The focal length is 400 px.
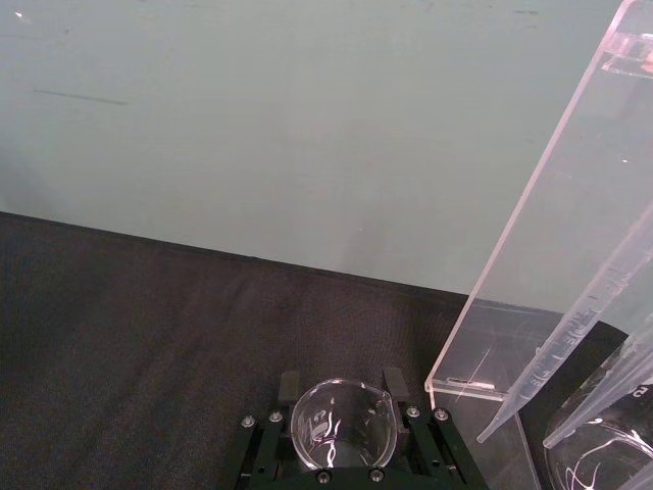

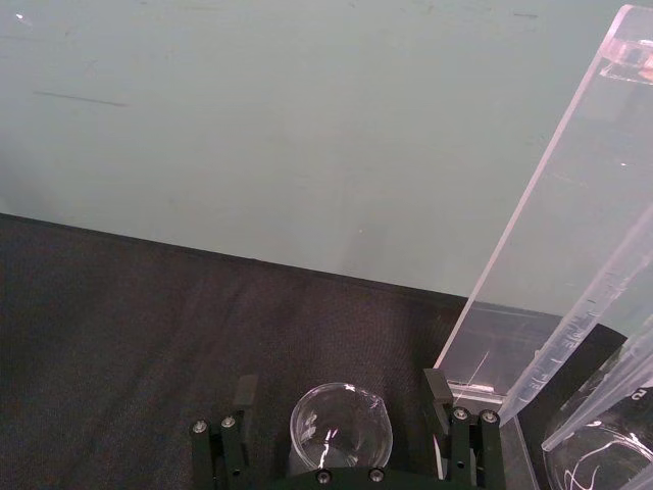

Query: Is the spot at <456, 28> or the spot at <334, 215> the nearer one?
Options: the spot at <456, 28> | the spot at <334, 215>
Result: the spot at <456, 28>
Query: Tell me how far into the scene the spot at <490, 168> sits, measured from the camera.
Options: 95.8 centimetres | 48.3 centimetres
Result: 48.3 centimetres
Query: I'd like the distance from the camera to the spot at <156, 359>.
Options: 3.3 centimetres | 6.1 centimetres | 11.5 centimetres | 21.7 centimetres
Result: 21.7 centimetres
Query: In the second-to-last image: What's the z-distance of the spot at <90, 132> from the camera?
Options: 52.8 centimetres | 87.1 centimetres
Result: 52.8 centimetres
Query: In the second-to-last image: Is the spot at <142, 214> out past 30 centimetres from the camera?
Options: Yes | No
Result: Yes
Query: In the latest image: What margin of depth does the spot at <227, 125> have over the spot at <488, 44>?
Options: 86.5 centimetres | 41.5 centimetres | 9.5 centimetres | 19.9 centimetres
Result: 9.5 centimetres
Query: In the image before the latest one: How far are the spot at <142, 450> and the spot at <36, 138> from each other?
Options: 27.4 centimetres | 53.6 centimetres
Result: 53.6 centimetres
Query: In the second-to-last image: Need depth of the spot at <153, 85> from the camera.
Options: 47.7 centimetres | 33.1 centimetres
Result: 47.7 centimetres
